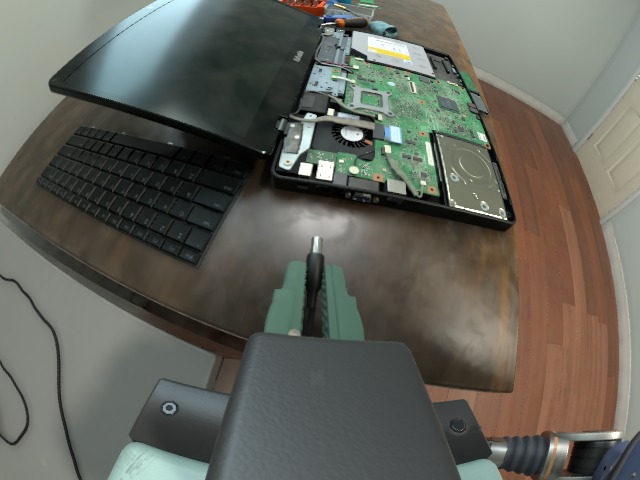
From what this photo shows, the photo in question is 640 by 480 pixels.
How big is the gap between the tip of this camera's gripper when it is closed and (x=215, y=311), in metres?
0.08

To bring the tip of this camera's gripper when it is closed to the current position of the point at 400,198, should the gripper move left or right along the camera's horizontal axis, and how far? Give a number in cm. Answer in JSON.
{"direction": "right", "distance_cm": 7.1}

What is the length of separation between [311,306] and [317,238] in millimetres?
44

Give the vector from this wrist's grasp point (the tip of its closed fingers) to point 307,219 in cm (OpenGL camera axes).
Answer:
(-0.7, 3.9, -5.6)

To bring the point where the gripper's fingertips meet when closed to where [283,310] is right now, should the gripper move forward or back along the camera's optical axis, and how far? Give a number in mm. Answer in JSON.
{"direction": "back", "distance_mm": 57}

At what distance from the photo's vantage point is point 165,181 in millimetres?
225

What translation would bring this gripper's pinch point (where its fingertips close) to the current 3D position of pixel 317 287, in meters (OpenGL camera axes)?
(0.002, -0.007, 0.005)

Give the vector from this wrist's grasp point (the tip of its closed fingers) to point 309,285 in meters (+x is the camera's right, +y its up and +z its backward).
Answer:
(-0.003, -0.005, 0.006)

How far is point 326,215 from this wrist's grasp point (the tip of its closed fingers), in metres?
0.07

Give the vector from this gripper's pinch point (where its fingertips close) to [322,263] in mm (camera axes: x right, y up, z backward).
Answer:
(5, 7, -2)

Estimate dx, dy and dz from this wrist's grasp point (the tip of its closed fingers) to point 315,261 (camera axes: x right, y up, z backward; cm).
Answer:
(0.1, 0.9, 0.0)

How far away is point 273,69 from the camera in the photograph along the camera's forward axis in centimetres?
25.8

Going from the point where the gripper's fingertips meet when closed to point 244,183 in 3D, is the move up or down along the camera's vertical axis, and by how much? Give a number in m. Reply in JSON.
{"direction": "up", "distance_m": 0.072}

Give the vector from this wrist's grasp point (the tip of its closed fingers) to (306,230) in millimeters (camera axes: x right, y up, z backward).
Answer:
(-7, 29, -51)

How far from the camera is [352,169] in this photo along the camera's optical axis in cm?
22.7

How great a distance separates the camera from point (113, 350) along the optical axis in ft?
0.59

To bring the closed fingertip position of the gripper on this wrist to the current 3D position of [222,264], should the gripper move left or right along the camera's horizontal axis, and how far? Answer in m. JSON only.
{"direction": "left", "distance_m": 0.071}

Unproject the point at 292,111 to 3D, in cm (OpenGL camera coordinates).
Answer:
(-2.8, 13.1, -25.7)
